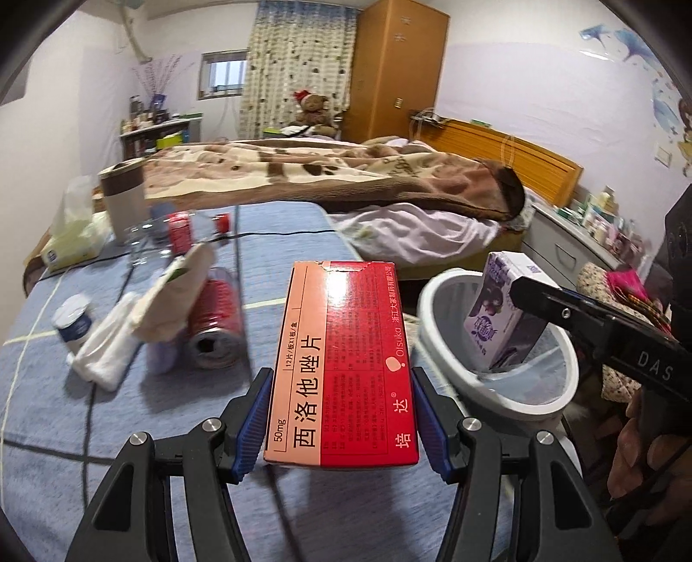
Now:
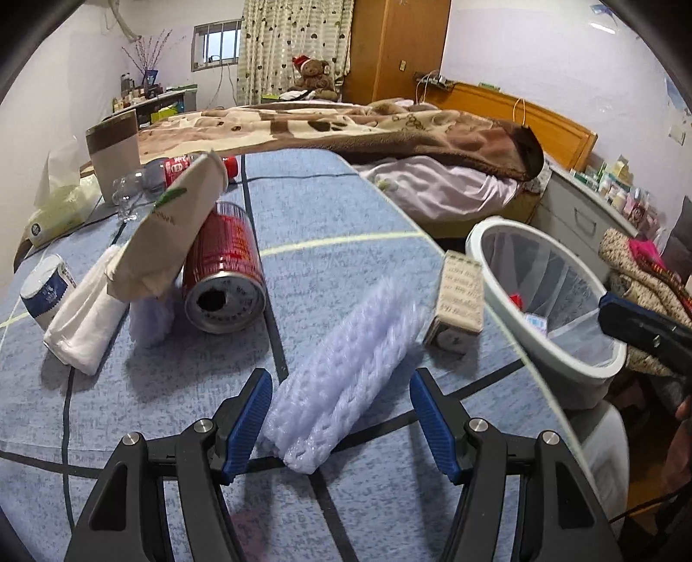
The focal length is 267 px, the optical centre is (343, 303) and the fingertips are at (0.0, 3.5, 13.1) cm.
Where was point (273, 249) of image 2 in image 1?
[255, 303]
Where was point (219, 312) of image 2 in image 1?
[210, 353]
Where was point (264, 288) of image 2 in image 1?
[243, 339]
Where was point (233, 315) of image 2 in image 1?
[221, 356]
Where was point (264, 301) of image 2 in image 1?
[243, 348]
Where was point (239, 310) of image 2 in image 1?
[225, 353]
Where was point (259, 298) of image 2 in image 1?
[240, 346]
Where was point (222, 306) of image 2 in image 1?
[213, 350]
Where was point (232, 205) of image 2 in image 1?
[223, 269]
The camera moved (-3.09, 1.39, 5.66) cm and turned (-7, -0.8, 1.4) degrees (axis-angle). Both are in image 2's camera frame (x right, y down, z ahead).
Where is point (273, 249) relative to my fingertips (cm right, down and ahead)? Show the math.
In image 1: (255, 303)
Lens distortion: too large to triangulate
Depth by eye ≈ 20.8 cm
Right of the camera ≈ -5.6 cm
Down from the camera ≈ -4.4 cm
From the fingertips = (right, down, depth) - fingertips = (-5.6, -4.4, 20.8) - (0.0, 3.5, 13.1) = (-5.6, -7.9, 7.7) cm
Between the fingers? no
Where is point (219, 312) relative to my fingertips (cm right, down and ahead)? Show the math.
In image 1: (210, 353)
Lens distortion: too large to triangulate
Depth by eye ≈ 13.9 cm
Right of the camera ≈ -7.0 cm
Down from the camera ≈ 0.5 cm
From the fingertips = (right, down, depth) - fingertips = (-7.0, 0.5, 13.9) - (0.0, 3.5, 13.1) = (-7.0, -3.0, 0.8) cm
Between the fingers? no
